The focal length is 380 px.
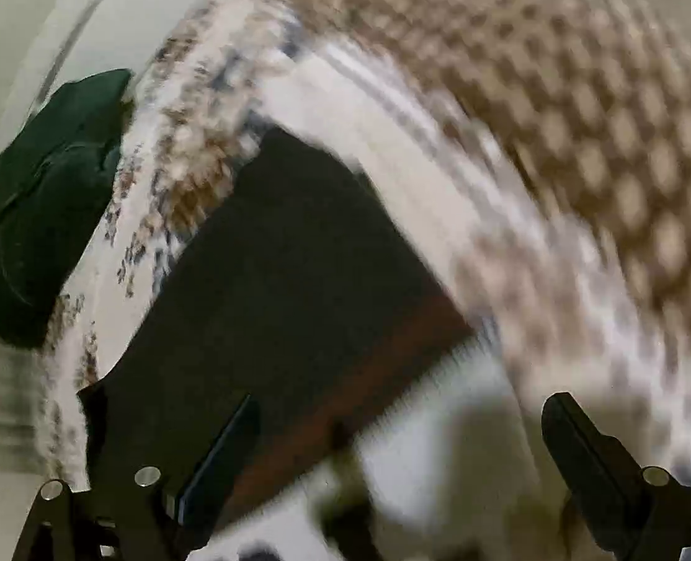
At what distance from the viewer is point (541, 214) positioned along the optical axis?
18.9 cm

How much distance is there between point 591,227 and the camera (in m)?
0.170

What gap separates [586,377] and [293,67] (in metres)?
0.408

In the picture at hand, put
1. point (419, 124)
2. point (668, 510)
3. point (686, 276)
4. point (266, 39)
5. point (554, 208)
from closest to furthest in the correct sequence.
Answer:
point (668, 510), point (686, 276), point (554, 208), point (419, 124), point (266, 39)

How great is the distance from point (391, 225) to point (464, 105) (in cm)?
10.0

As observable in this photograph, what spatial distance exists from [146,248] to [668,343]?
581 millimetres

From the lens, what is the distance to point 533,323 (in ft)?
0.593

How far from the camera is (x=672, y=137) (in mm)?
144

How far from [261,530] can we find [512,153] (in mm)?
328

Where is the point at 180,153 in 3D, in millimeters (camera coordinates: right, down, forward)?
(-248, -185, 508)

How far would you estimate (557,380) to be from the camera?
166 mm

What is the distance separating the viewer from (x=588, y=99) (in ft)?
0.592

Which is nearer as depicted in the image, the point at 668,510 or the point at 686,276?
the point at 668,510

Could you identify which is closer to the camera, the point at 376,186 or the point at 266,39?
the point at 376,186

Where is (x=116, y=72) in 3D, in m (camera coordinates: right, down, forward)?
(-0.685, -0.589, 0.839)

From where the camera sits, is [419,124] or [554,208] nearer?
[554,208]

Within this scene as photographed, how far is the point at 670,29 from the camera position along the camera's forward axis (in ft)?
0.474

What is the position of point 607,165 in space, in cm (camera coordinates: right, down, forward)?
(14.2, -6.6, 16.9)

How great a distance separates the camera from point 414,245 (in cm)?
23.4

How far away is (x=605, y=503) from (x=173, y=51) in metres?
1.090

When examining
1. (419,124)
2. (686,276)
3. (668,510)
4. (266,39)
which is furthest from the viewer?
(266,39)

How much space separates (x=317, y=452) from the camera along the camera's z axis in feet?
0.783

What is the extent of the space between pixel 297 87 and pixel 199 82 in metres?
0.308
